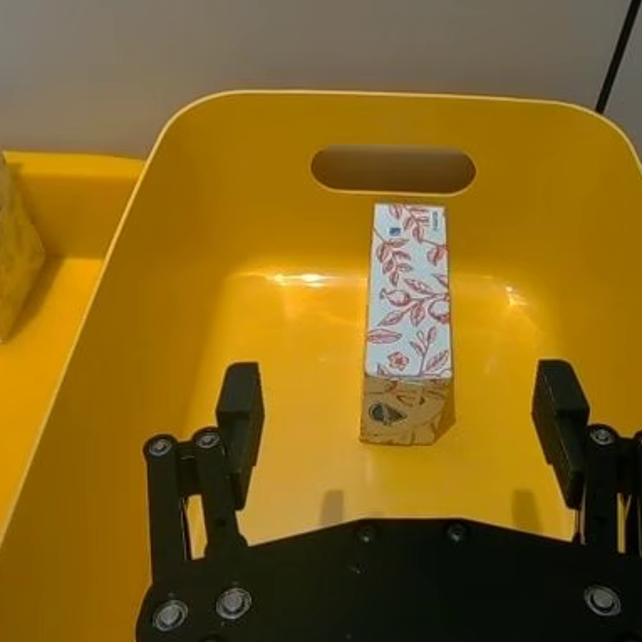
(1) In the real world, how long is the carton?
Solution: 115mm
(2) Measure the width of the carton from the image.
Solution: 36mm
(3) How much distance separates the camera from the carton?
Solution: 280mm
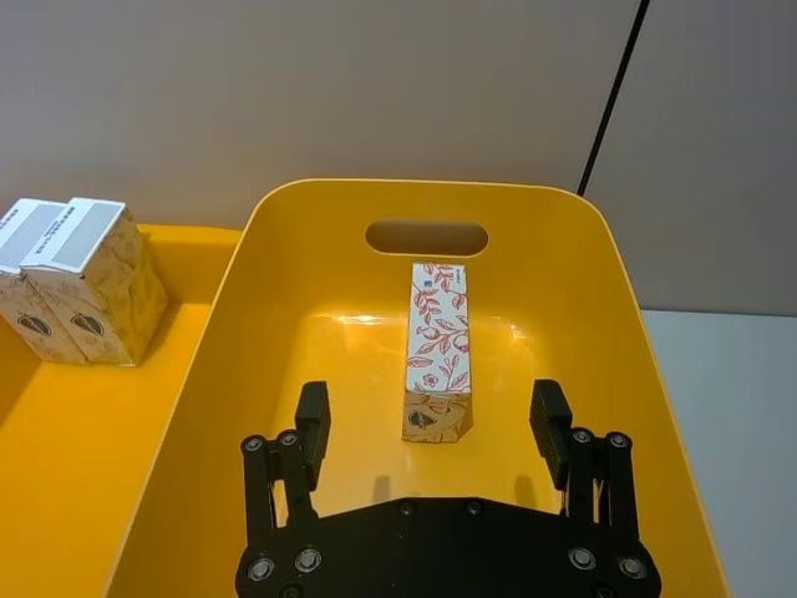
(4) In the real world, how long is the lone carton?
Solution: 114mm
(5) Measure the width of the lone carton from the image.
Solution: 36mm
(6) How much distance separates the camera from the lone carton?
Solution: 291mm
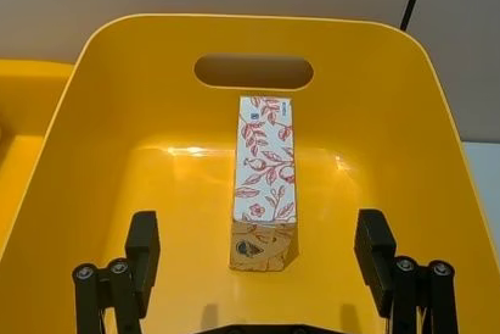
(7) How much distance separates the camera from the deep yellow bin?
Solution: 331mm
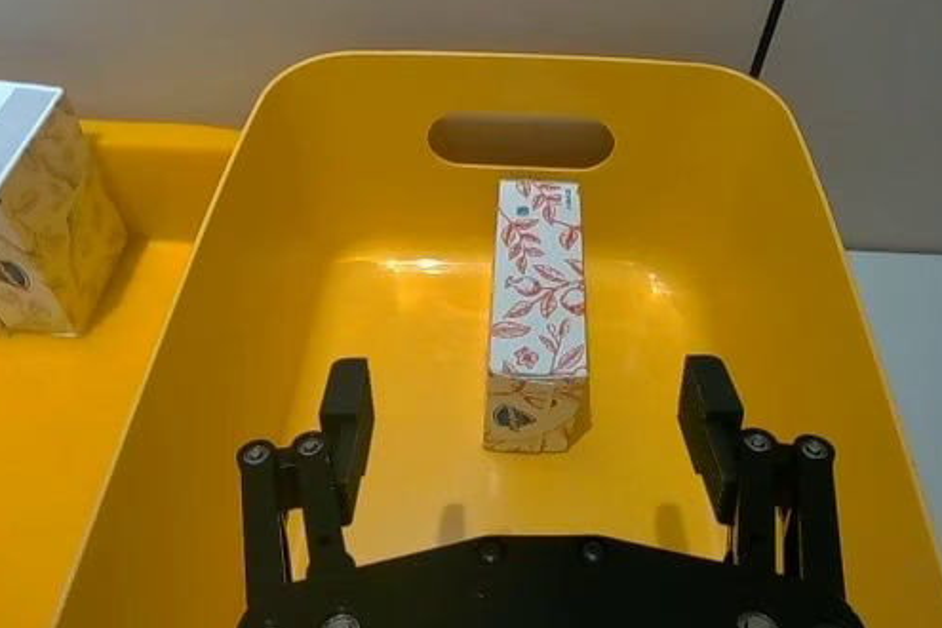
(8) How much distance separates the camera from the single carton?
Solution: 284mm
